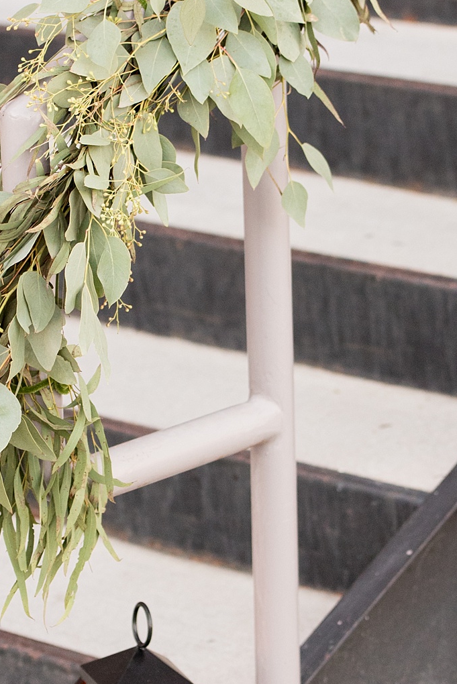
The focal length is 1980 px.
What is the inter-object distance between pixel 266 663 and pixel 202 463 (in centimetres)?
23

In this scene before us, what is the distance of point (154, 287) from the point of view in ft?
9.14

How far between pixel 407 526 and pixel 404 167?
2.83 ft

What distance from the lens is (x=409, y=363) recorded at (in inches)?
102

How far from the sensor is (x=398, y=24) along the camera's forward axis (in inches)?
125

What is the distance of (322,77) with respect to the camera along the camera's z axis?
2891mm

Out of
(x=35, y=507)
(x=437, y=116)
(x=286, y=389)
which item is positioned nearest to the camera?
(x=286, y=389)

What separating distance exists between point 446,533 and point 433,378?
17.8 inches

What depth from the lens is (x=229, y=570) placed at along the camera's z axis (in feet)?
8.03

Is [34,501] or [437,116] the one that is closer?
[34,501]

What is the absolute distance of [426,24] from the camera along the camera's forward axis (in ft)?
10.4

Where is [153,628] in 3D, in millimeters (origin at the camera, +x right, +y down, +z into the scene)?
(-85, 321, 2249)

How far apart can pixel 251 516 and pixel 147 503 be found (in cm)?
42

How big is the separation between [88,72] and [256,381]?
15.9 inches

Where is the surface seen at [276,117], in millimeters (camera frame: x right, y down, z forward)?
(42, -199, 1750)

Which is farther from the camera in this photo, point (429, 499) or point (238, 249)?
point (238, 249)

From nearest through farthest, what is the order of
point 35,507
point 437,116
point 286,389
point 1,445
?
point 1,445 < point 286,389 < point 35,507 < point 437,116

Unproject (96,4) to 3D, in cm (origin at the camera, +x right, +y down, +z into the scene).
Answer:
(-11, -29, 168)

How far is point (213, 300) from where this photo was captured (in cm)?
274

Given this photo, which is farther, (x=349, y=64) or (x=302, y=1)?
(x=349, y=64)

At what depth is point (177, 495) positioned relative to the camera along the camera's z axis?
2.48m

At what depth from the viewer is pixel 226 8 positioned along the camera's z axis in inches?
65.6

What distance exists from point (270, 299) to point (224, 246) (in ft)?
2.67
